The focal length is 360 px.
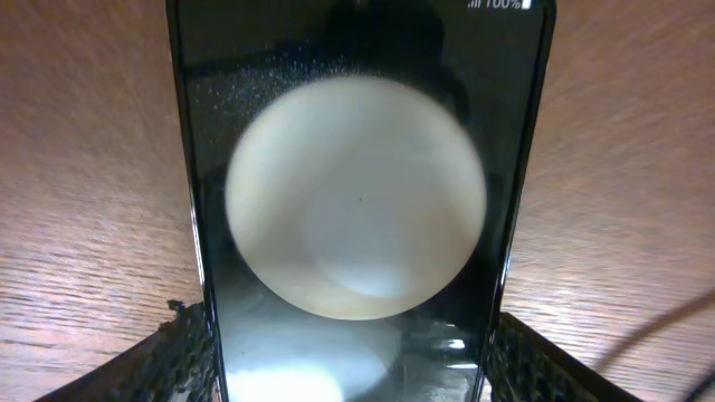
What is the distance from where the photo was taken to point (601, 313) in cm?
12.8

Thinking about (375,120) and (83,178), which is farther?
(83,178)

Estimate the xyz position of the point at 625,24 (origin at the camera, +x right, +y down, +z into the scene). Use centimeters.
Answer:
(7.4, -4.9, 9.9)

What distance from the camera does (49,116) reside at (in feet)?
0.353

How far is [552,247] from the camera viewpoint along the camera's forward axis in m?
0.120

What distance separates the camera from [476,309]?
8.8 centimetres

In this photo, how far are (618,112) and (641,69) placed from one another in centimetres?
1.3

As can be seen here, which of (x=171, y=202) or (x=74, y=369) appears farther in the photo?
(x=74, y=369)

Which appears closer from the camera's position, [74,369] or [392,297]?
[392,297]

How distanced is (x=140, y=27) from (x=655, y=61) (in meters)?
0.145

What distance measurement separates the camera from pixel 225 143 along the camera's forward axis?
0.243 feet

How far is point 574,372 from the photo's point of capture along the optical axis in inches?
2.52

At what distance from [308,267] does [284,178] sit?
0.069 feet

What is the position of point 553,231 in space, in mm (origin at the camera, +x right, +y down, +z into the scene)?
(64, 10, 118)

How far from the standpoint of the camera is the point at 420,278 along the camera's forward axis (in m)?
0.082

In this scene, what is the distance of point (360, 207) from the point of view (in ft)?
0.251

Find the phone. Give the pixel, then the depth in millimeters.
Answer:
(358, 201), 76 millimeters

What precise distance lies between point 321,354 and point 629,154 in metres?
0.108
